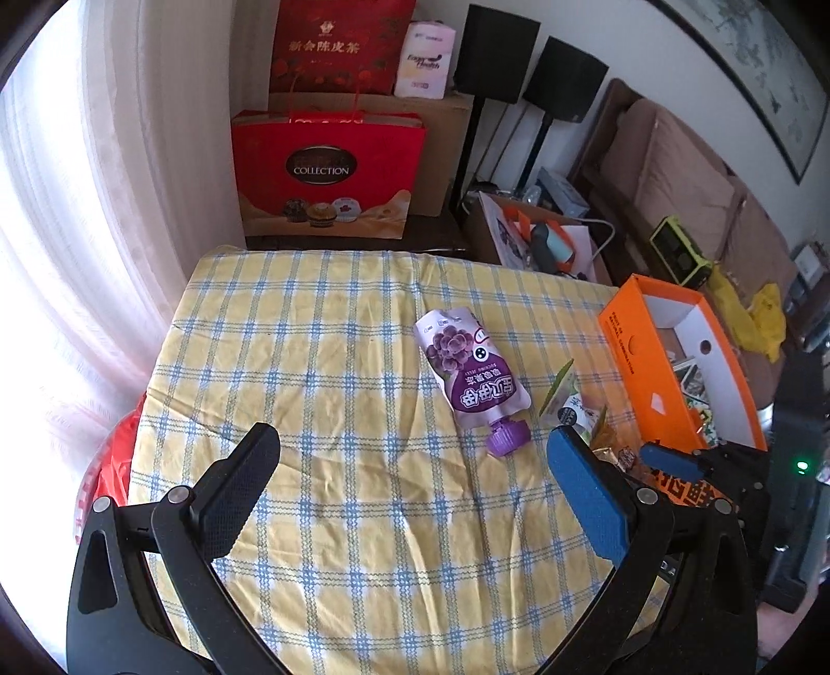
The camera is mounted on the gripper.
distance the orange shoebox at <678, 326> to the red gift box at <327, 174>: 0.592 m
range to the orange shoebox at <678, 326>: 0.341 m
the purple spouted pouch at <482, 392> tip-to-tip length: 0.118 m
